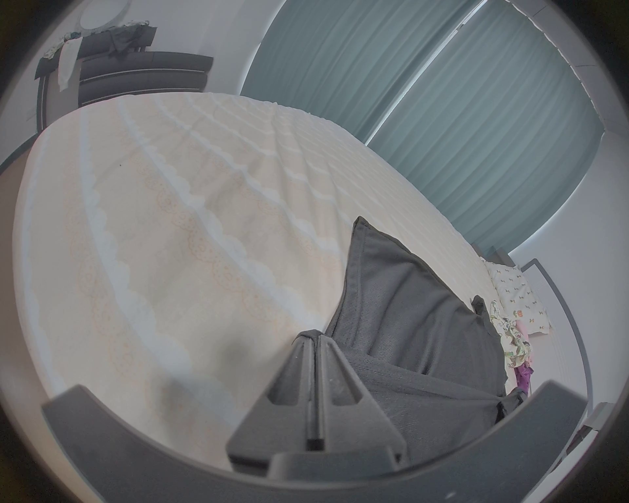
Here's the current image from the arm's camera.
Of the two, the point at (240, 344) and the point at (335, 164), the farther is the point at (335, 164).
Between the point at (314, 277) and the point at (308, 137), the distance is 44 cm.
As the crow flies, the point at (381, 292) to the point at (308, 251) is 8 cm.
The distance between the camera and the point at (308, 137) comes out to 42 cm.
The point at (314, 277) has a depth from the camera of 14 cm.
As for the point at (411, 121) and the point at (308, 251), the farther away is the point at (411, 121).
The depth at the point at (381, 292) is 16 cm.
